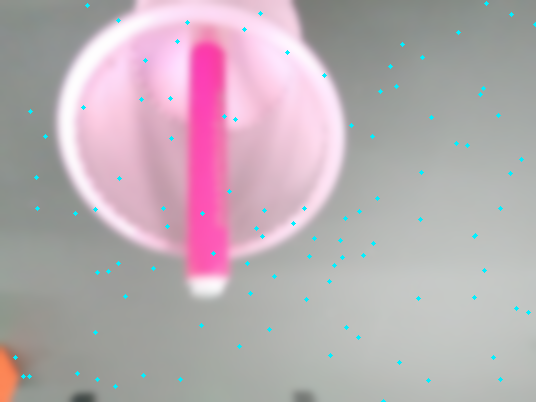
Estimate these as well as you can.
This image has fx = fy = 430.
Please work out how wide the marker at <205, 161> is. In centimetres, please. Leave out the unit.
1.4

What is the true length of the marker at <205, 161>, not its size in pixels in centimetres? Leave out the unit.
9.8

